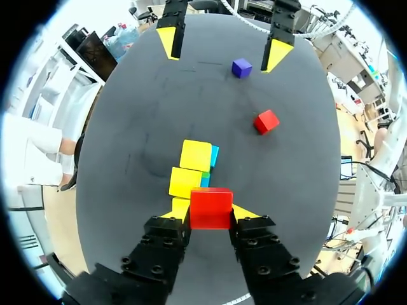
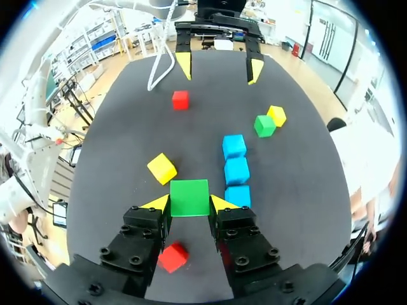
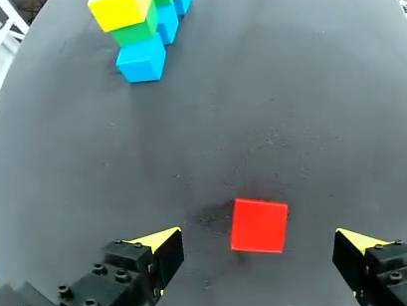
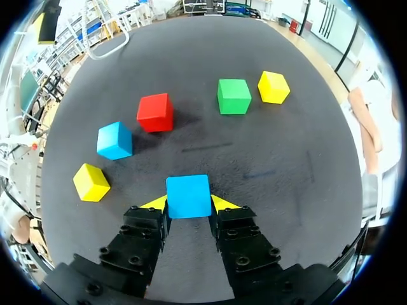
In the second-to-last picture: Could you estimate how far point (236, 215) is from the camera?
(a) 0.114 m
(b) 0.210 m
a
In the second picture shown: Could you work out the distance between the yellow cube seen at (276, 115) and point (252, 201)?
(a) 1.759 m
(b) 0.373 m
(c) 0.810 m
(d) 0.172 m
d
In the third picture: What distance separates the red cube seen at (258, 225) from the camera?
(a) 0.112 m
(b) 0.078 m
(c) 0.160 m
a
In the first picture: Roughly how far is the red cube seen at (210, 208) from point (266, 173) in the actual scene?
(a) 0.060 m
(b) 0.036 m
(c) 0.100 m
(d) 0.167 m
d
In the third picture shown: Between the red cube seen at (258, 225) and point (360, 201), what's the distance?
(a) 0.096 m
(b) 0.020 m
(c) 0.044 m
a
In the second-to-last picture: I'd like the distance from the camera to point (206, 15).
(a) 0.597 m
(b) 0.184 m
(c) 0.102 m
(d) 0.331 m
b
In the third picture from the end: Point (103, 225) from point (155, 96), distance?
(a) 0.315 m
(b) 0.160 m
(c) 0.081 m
a
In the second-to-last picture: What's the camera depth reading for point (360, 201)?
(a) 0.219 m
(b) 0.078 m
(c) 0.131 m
c
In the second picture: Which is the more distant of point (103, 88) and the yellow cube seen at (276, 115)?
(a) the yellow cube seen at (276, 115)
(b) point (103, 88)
b
